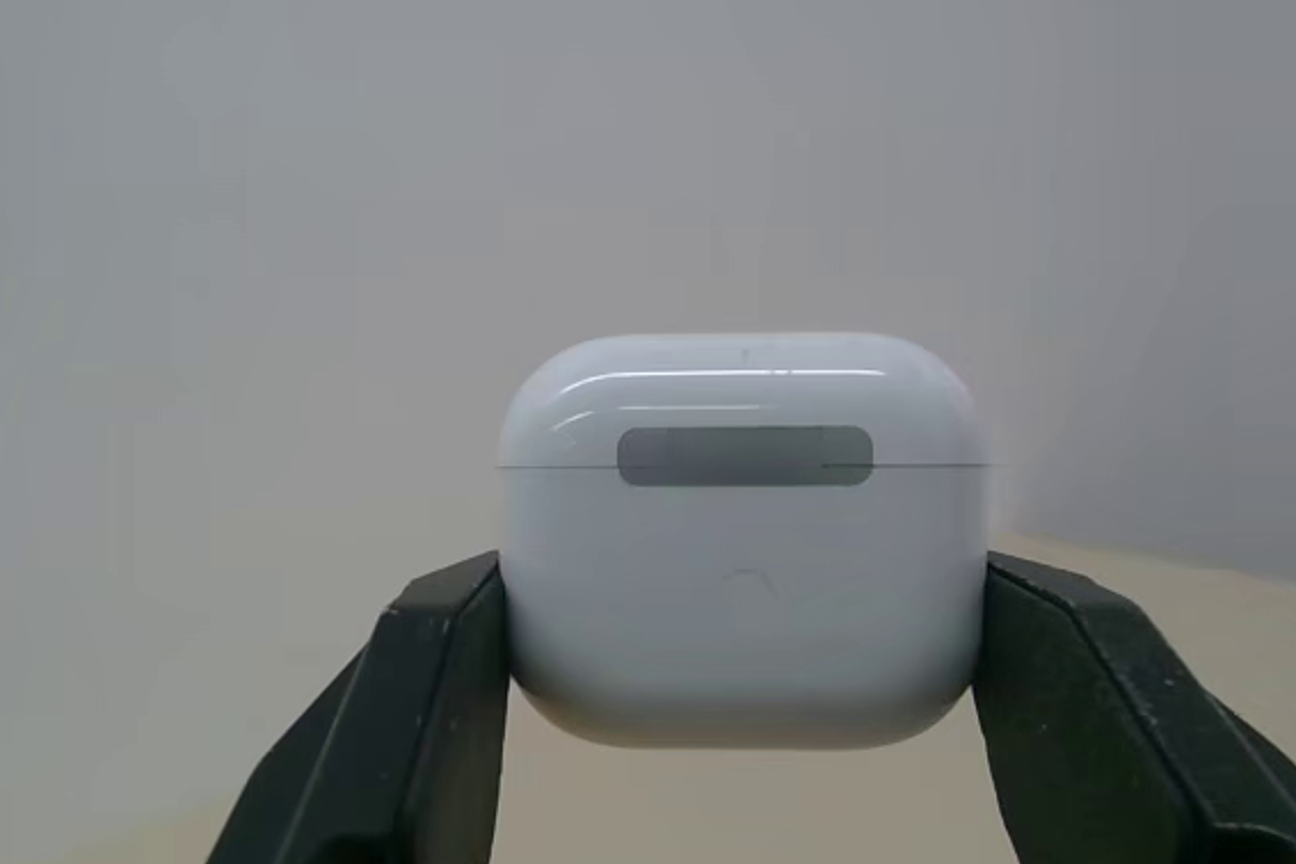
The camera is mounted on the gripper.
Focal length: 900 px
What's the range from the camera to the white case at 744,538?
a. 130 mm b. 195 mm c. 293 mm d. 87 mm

d.

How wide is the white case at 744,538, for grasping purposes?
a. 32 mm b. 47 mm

b.

